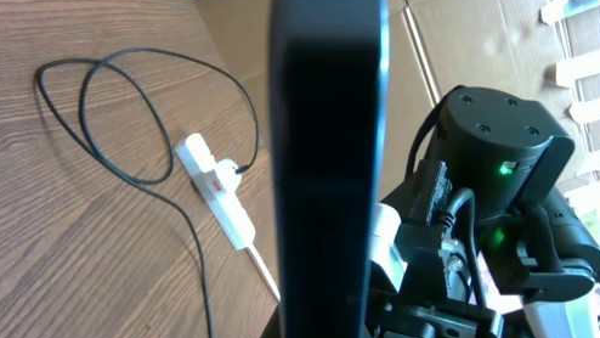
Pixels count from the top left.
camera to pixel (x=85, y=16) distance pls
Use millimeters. 555 mm
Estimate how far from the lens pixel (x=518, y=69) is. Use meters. 0.896 m
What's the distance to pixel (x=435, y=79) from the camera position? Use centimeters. 92.7 cm
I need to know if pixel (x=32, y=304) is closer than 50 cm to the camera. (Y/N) Y
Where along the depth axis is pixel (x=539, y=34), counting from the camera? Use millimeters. 865 mm
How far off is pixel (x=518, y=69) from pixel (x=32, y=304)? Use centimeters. 98.4 cm
